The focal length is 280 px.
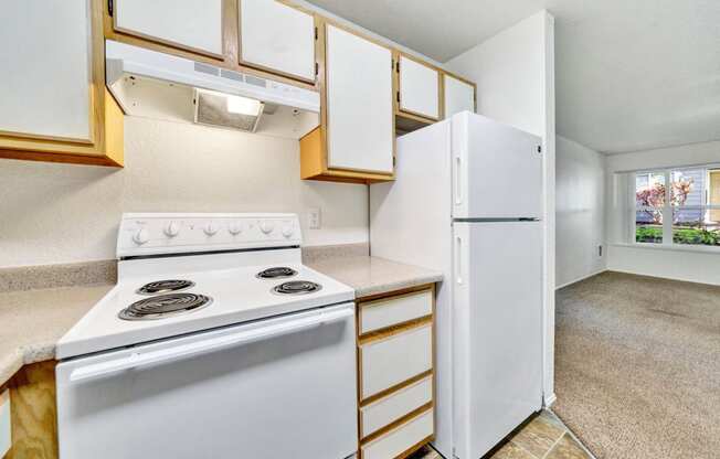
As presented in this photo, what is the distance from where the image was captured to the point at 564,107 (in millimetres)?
3244

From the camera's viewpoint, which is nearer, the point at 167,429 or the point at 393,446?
the point at 167,429

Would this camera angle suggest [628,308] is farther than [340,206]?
Yes

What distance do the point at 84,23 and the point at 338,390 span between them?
4.90 ft

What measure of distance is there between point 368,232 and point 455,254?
740 mm

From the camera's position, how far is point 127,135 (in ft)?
4.03

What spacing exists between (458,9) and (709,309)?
180 inches

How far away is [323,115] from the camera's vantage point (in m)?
1.34

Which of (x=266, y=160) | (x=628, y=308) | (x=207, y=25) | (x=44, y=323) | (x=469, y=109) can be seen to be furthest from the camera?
(x=628, y=308)

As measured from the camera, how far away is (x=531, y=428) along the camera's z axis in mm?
1525

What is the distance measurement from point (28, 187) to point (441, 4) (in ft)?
7.19

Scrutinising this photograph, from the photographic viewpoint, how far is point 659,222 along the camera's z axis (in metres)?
5.09

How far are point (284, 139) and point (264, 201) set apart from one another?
38 cm

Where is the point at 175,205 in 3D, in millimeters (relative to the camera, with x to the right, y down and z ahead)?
(-887, -114, 1324)

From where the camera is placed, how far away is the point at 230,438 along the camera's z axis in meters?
0.81

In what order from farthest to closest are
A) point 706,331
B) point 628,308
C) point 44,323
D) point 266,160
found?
point 628,308 > point 706,331 > point 266,160 > point 44,323

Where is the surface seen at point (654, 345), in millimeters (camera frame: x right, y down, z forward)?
(2592, 1026, 2432)

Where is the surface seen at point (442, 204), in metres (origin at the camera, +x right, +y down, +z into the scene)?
(0.39, -0.12, 1.31)

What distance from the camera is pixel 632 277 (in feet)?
16.3

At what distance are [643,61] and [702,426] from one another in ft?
8.38

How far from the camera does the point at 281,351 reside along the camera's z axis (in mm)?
888

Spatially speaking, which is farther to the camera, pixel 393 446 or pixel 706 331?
pixel 706 331

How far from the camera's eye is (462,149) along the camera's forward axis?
3.98ft
